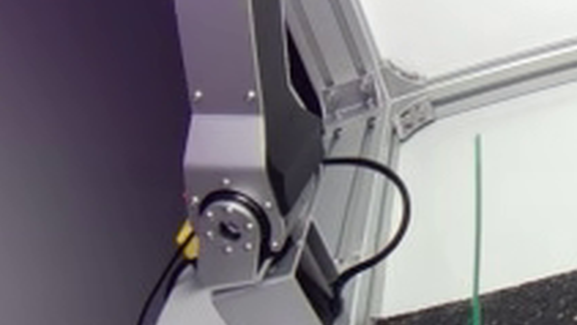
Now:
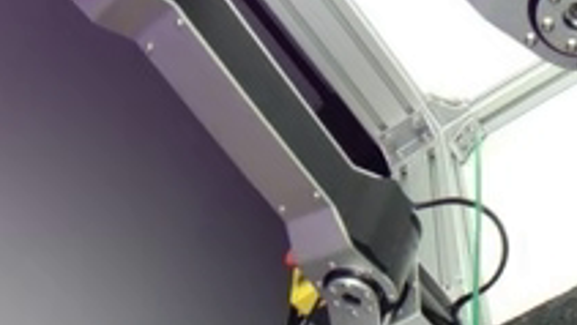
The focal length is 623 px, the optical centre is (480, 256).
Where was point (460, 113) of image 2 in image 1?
[414, 88]
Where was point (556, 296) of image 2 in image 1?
[459, 300]
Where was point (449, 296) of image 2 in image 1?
[336, 266]
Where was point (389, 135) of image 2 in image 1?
[333, 92]
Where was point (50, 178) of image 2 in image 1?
[0, 65]
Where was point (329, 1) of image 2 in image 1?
out of view
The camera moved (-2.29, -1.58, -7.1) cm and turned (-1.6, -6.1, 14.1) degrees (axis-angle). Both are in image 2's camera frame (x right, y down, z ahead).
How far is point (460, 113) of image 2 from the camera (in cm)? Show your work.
In image 1: (414, 88)
Lens distortion: small
With the camera's turn undone = (414, 88) rotated by (1.6, 6.1, -14.1) degrees = (439, 84)
Parallax in y = 84 - 113 = -29 px
Pixels from centre = 84 - 256 = -172 px
Depth = (focal length × move down - pixels from centre × move ahead) / parallax = (623 × (-1.58) - (-172) × (-7.1)) / (-29) = (-984.34 - 1221.2) / (-29) = -2205.54 / (-29) = 76.1 cm
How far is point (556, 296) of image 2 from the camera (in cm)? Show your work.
In image 1: (459, 300)
Lens distortion: small
With the camera's turn undone = (459, 300) rotated by (1.6, 6.1, -14.1) degrees = (534, 278)
Parallax in x = 534 - 556 = -22 px
Pixels from centre = 534 - 480 = 54 px
Depth = (focal length × move right - pixels from centre × move ahead) / parallax = (623 × (-2.29) - 54 × (-7.1)) / (-22) = (-1426.67 - (-383.4)) / (-22) = -1043.27 / (-22) = 47.4 cm
